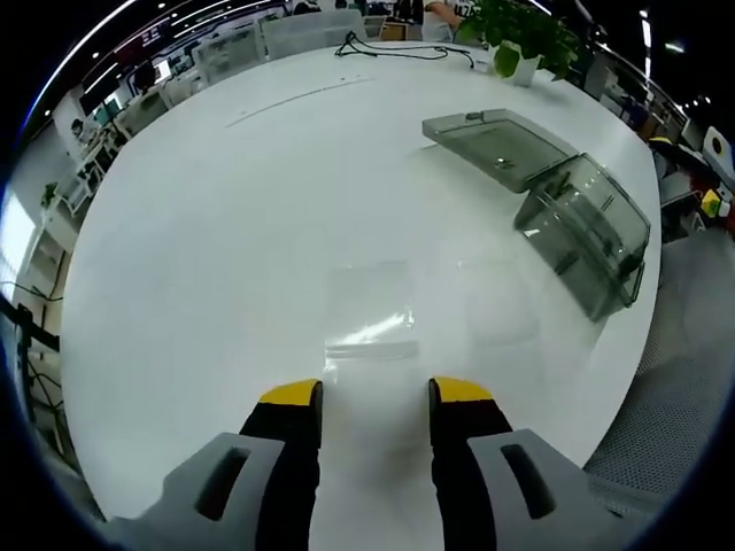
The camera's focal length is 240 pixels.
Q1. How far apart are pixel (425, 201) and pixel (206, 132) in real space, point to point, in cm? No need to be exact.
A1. 38 cm

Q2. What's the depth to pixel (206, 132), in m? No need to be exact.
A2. 0.28 m

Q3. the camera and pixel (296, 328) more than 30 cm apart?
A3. No

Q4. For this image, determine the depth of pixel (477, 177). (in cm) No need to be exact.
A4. 20 cm

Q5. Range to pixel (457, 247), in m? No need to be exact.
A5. 0.16 m

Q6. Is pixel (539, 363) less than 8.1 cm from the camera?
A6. No

